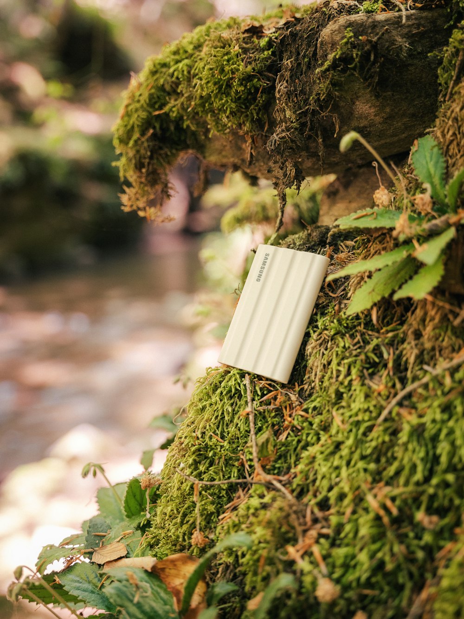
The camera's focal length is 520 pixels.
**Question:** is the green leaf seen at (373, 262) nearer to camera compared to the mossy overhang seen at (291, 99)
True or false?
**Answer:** True.

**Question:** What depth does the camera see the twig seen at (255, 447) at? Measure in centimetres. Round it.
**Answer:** Approximately 32 centimetres.

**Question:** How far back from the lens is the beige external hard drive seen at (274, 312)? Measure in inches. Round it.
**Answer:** Depth: 14 inches.

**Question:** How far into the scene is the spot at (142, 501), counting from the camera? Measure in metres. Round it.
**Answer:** It's 0.38 metres away.

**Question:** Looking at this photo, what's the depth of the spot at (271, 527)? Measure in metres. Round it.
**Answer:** Maybe 0.29 metres.

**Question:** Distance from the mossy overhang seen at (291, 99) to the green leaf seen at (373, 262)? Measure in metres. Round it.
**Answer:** Straight line: 0.15 metres.

